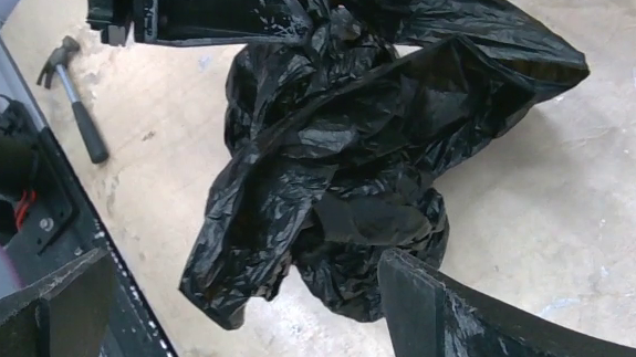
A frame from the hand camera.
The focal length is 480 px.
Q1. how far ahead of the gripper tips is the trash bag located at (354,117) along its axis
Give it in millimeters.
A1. 94

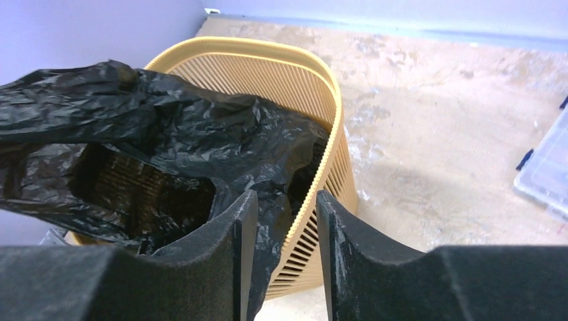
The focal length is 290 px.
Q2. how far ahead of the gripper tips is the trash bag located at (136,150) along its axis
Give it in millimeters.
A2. 105

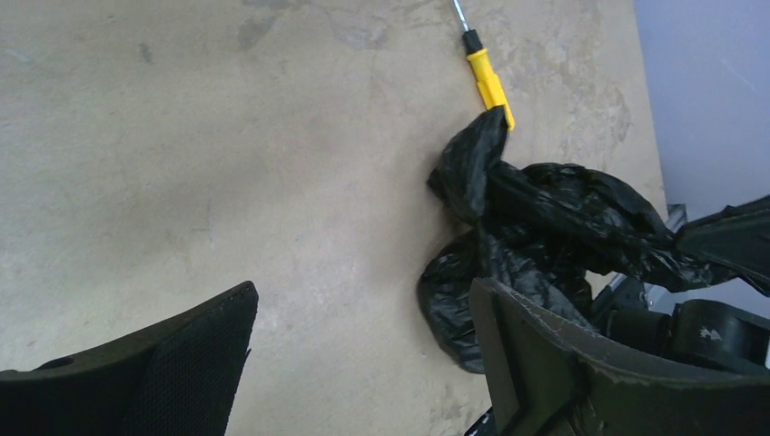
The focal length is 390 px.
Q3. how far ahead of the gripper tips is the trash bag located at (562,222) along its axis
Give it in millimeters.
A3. 95

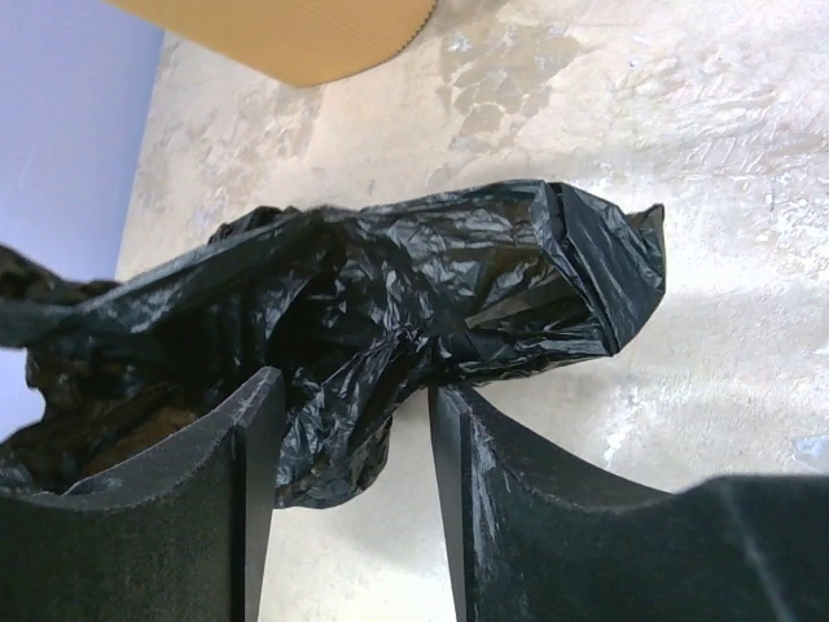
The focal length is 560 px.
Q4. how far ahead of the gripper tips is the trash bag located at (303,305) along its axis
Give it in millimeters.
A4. 54

